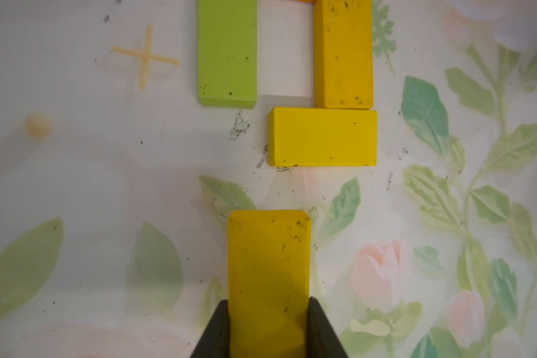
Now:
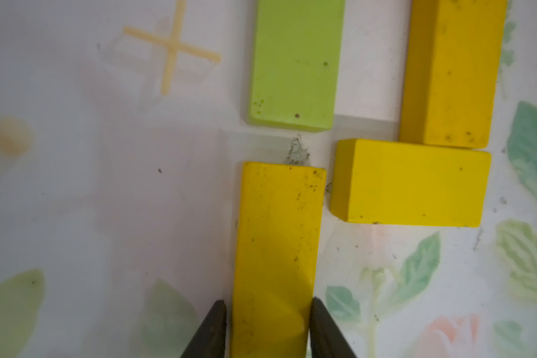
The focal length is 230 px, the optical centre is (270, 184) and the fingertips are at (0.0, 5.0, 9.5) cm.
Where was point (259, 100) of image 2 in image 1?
[203, 85]
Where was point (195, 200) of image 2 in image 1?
[168, 161]
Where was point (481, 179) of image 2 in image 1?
[372, 130]
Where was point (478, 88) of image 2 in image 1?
[360, 66]
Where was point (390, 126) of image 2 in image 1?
[308, 100]
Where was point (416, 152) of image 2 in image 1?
[319, 113]
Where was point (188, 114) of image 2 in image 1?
[159, 101]
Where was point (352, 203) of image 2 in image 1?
[276, 152]
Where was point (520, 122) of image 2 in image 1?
[409, 91]
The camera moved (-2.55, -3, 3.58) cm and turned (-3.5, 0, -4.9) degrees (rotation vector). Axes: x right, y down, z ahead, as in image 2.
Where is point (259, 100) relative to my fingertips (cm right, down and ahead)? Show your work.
In image 1: (203, 85)
Lens distortion: small
With the camera's turn undone = (203, 85) rotated by (3.5, 0, 4.9) degrees = (211, 62)
Disparity in x = 211 - 259 = -48 px
Pixels from centre = 211 - 270 = -59 px
Depth = (focal length * move right - pixels from centre * move ahead) / disparity = (230 * (-2.55) - (-59) * 3.58) / (-48) = (-586.5 - (-211.22)) / (-48) = -375.28 / (-48) = 7.8 cm
Right of the camera ~ -0.4 cm
Down from the camera ~ -2.6 cm
From the fingertips = (right, down, depth) - fingertips = (-0.4, -2.6, 7.8) - (0.0, 5.0, 9.5) = (-0.4, -7.6, -1.7) cm
Would the fingertips close on that exact spot? no
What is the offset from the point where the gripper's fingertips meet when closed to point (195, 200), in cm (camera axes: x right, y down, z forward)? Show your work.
In image 1: (168, 161)
Lens distortion: small
With the camera's turn undone = (168, 161) rotated by (3.5, 0, 4.9) degrees = (170, 138)
Disparity in y = 138 - 200 = -62 px
Pixels from centre = 138 - 184 = -46 px
Depth = (focal length * move down - pixels from centre * move ahead) / disparity = (230 * (-3) - (-46) * 3.58) / (-62) = (-690 - (-164.68)) / (-62) = -525.32 / (-62) = 8.5 cm
Right of the camera = (x - centre x) * depth / focal length = (195 - 270) * 8.5 / 230 = -2.8 cm
Down from the camera = (y - centre y) * depth / focal length = (200 - 184) * 8.5 / 230 = 0.6 cm
From the fingertips = (right, down, depth) - fingertips = (-2.8, 0.6, 8.5) - (0.0, 5.0, 9.5) = (-2.8, -4.4, -1.0) cm
Would the fingertips close on that exact spot? no
